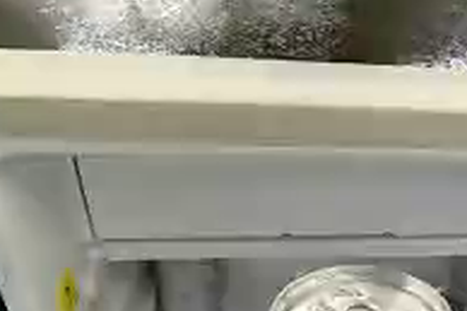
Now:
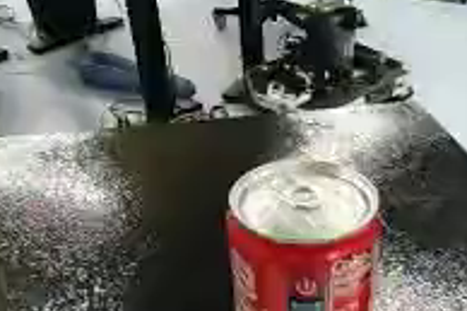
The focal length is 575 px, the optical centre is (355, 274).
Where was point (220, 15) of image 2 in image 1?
out of view
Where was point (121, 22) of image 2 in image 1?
out of view
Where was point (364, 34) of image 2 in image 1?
out of view
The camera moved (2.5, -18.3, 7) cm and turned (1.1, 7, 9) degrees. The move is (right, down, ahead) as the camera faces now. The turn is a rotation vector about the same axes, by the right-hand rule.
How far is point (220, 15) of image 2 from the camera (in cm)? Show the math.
Match in image 1: out of view, so can't triangulate
Depth ≈ 327.5 cm
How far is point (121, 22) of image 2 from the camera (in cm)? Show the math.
Match in image 1: out of view, so can't triangulate
Depth ≈ 323.0 cm
